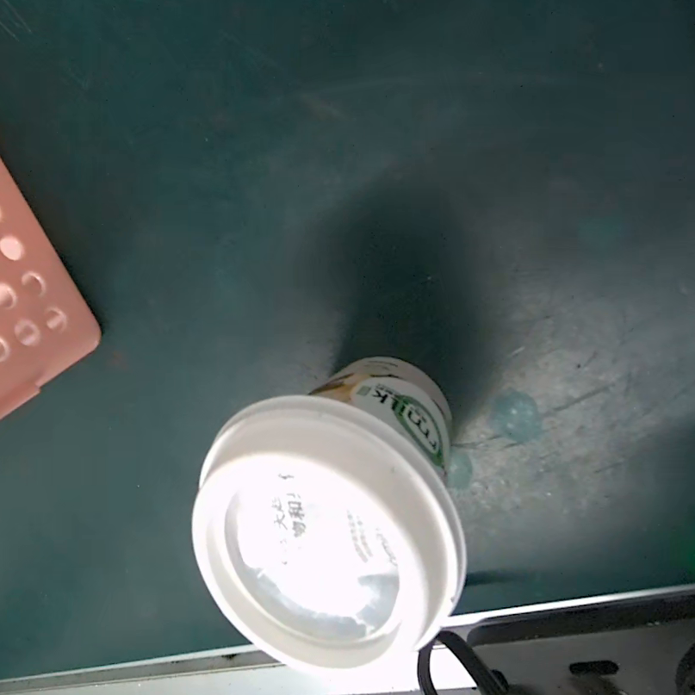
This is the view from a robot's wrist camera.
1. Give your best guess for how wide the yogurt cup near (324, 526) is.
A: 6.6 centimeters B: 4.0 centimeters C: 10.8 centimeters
A
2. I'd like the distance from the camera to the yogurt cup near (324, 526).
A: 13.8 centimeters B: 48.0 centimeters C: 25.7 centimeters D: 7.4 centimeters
A
